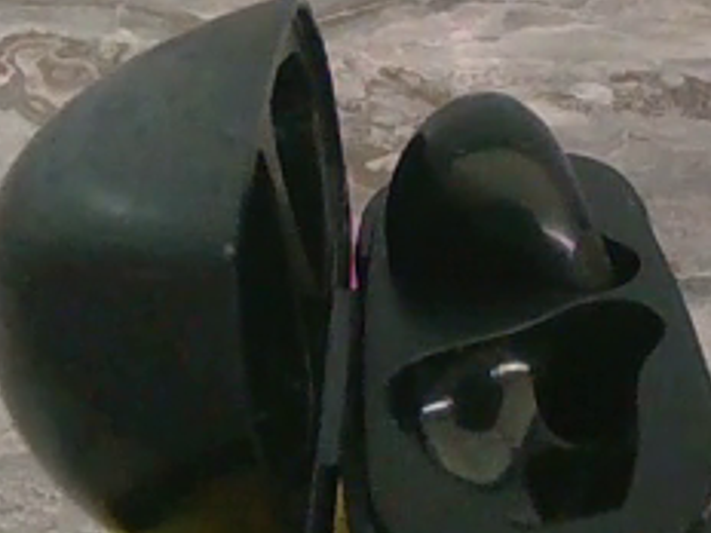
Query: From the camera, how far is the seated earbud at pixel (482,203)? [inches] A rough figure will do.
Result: About 3 inches
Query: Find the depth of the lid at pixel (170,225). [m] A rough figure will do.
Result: About 0.05 meters
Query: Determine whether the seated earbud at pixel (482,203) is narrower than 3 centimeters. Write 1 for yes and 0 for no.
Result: 1
